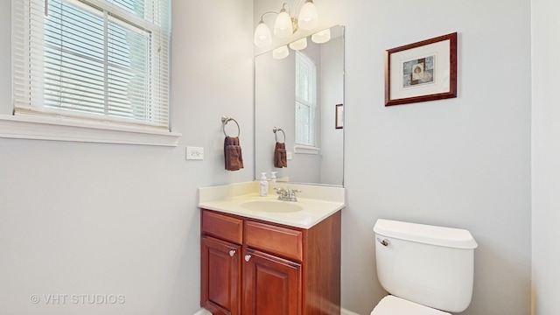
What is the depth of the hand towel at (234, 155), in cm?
170.6
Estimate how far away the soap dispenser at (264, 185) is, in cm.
188.7
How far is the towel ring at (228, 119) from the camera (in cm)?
177.7
